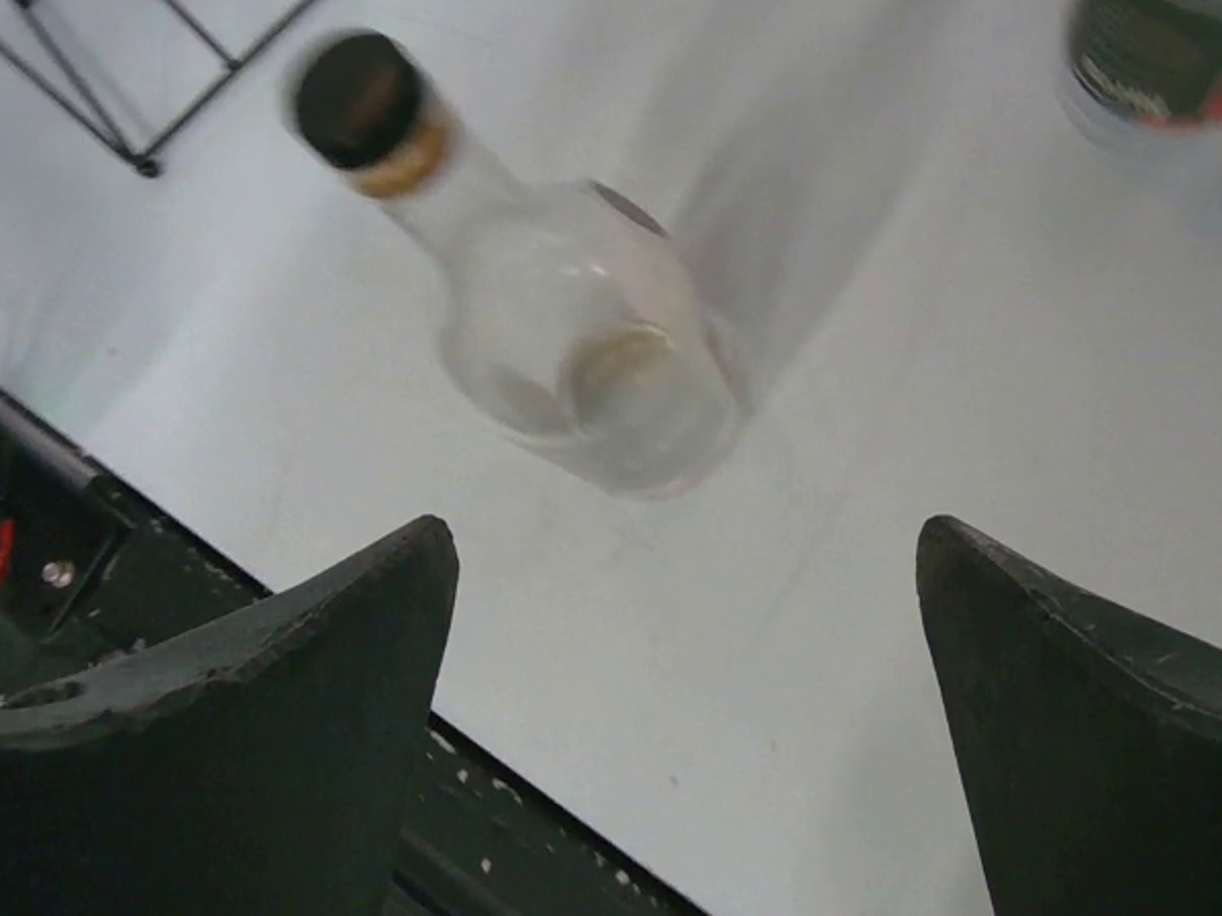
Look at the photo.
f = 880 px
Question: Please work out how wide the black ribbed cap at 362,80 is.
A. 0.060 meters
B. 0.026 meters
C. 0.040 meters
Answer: B

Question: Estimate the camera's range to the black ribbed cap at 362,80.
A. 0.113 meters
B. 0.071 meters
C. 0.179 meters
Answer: C

